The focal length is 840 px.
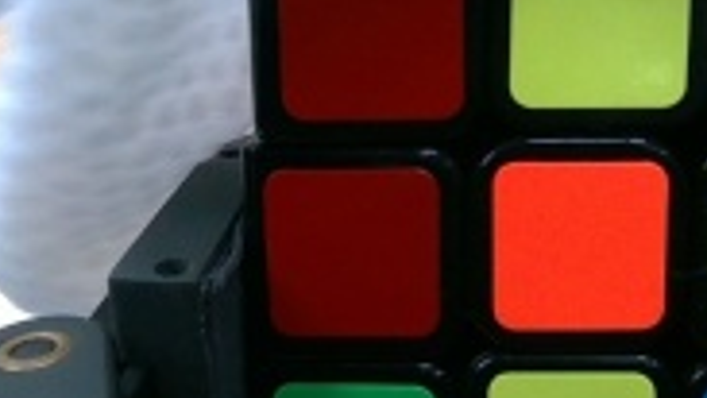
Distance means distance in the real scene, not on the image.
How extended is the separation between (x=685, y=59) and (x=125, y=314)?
0.174ft

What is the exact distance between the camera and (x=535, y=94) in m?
0.073

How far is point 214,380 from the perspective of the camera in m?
0.074

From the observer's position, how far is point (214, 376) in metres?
0.074

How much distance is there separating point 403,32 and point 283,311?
1.12 inches

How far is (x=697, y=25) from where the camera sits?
70mm

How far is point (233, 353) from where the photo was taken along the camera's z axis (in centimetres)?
7.8

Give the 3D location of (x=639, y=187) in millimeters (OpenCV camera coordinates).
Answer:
(26, -1, 72)

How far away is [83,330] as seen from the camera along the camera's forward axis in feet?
0.250

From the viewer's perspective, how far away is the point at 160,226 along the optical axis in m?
0.083

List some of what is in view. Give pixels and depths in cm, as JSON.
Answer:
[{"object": "puzzle cube", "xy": [577, 222], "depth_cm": 7.4}]

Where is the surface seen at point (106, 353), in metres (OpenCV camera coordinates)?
(-0.020, 0.013, 0.073)

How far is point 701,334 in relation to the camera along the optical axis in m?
0.075

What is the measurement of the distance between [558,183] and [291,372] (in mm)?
31

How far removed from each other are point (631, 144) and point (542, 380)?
0.023 metres
